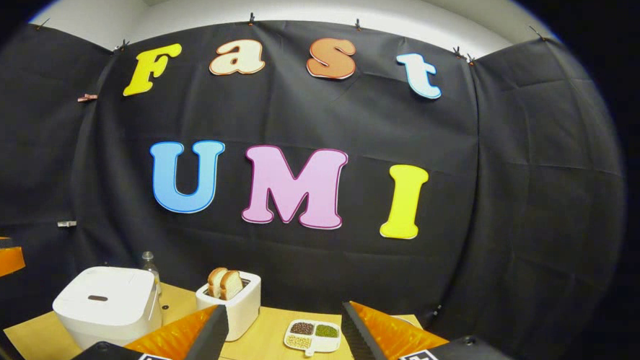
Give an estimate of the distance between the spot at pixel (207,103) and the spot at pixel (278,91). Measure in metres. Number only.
0.284

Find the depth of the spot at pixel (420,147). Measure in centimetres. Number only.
83.6

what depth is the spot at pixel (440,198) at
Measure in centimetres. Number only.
82.4

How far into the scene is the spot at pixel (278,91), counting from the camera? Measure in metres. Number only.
0.816

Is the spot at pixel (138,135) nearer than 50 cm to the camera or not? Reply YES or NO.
NO.

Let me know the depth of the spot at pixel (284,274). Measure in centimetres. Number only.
76.9

